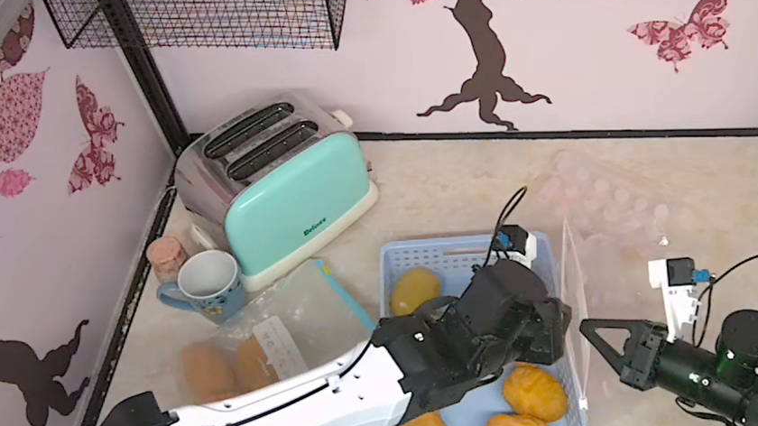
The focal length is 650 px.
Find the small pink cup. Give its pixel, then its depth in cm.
(166, 254), 93.2 cm
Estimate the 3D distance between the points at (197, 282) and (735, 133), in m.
0.986
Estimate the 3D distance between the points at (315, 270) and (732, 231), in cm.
68.6
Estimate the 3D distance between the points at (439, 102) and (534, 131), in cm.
19.0
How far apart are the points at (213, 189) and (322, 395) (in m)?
0.553
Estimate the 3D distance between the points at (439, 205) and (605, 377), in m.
0.483
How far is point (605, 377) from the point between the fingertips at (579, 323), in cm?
6.6
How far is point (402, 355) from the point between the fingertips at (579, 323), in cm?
28.1
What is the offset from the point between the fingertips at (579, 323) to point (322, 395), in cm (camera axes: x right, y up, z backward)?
-24.3, -0.4, 26.5
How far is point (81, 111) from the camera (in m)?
0.967
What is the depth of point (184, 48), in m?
1.117
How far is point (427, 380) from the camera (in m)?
0.544
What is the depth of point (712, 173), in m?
1.181
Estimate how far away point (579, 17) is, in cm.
109.5
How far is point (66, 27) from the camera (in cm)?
85.5
